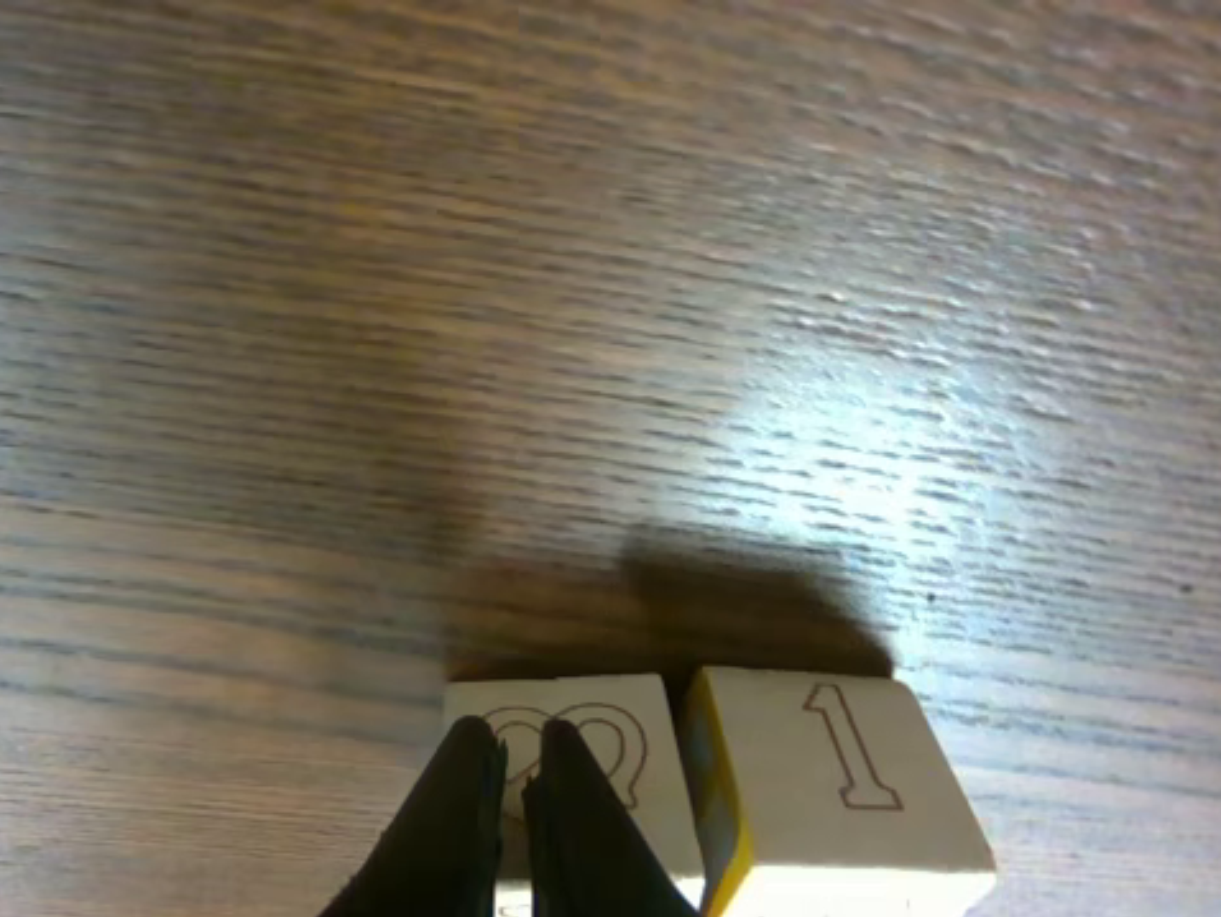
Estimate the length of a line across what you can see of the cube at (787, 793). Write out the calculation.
Physical size ≈ 3.3 cm
Endpoints: (693, 793), (961, 793)
Apparent size = 961 - 693 = 268 px
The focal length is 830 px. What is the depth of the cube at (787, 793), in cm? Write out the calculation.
Depth = focal length · physical size / apparent size = 830 · 3.3 / 268 = 10.2 cm
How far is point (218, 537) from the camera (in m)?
0.100
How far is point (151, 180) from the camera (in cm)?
7.5
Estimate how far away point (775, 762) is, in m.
0.102
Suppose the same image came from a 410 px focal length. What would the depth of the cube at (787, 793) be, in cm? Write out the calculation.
Depth = focal length · physical size / apparent size = 410 · 3.3 / 268 = 5.0 cm
